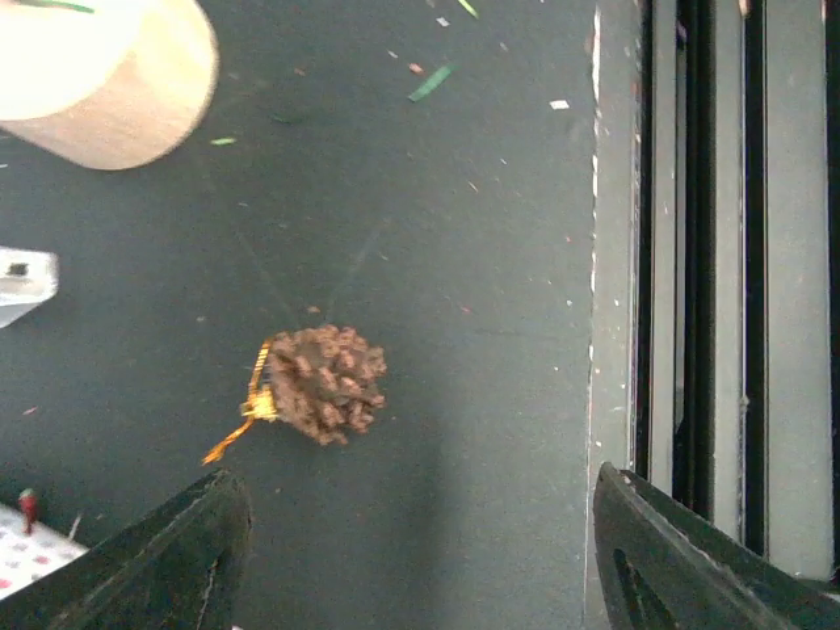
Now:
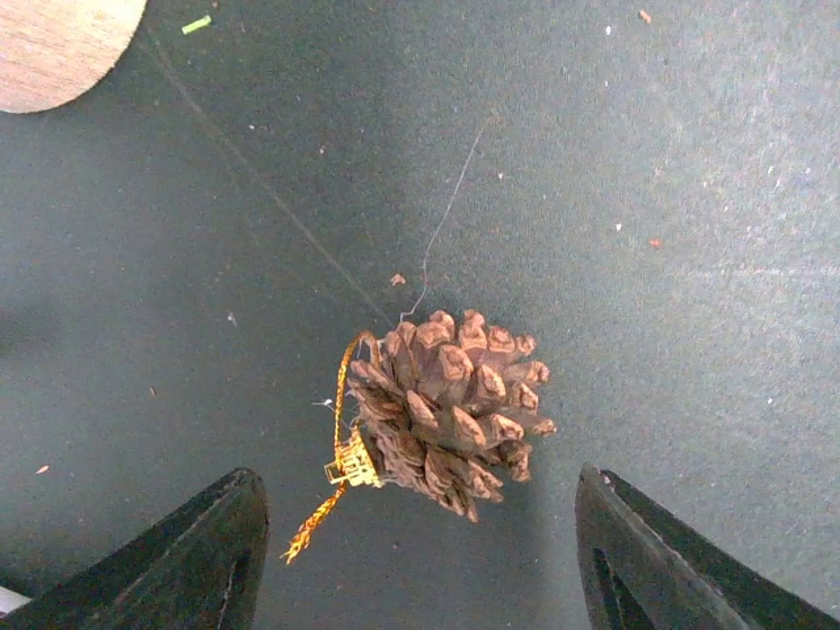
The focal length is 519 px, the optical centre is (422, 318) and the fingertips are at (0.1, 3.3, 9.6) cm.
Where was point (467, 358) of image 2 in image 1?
[337, 347]
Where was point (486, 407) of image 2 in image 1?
[340, 373]
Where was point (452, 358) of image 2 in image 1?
[326, 345]
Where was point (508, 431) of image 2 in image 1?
[350, 387]
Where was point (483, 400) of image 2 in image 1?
[340, 370]
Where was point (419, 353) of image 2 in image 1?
[312, 341]
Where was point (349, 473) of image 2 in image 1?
[255, 409]
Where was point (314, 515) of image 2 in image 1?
[229, 436]
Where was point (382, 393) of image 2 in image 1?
[284, 357]
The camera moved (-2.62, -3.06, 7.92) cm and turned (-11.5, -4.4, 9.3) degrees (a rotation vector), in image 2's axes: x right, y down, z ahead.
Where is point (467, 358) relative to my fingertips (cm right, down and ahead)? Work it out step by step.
Match in image 1: (337, 347)
Lens distortion: small
Corrected for the turn = (337, 347) rotated by (11.5, 4.4, -9.3) degrees = (374, 253)
Disparity in y = 253 - 358 = -105 px
Pixels from centre = 253 - 318 = -65 px
Depth = (focal length * move down - pixels from centre * move ahead) / disparity = (519 * (-3.06) - (-65) * 7.92) / (-105) = (-1588.14 - (-514.8)) / (-105) = -1073.34 / (-105) = 10.2 cm
Right of the camera = (x - centre x) * depth / focal length = (467 - 422) * 10.2 / 519 = 0.9 cm
Down from the camera = (y - centre y) * depth / focal length = (358 - 318) * 10.2 / 519 = 0.8 cm
From the fingertips = (right, down, depth) - fingertips = (0.9, 0.8, 10.2) - (0.1, 3.3, 9.6) = (0.8, -2.5, 0.6) cm
Would closing now pinch that exact spot? no
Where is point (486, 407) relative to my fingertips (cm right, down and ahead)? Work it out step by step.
Match in image 1: (340, 373)
Lens distortion: small
Corrected for the turn = (340, 373) rotated by (11.5, 4.4, -9.3) degrees = (382, 278)
Disparity in y = 278 - 407 = -129 px
Pixels from centre = 278 - 318 = -40 px
Depth = (focal length * move down - pixels from centre * move ahead) / disparity = (519 * (-3.06) - (-40) * 7.92) / (-129) = (-1588.14 - (-316.8)) / (-129) = -1271.34 / (-129) = 9.9 cm
Right of the camera = (x - centre x) * depth / focal length = (486 - 422) * 9.9 / 519 = 1.2 cm
Down from the camera = (y - centre y) * depth / focal length = (407 - 318) * 9.9 / 519 = 1.7 cm
From the fingertips = (right, down, depth) - fingertips = (1.2, 1.7, 9.9) - (0.1, 3.3, 9.6) = (1.1, -1.6, 0.3) cm
Would closing now pinch that exact spot? maybe
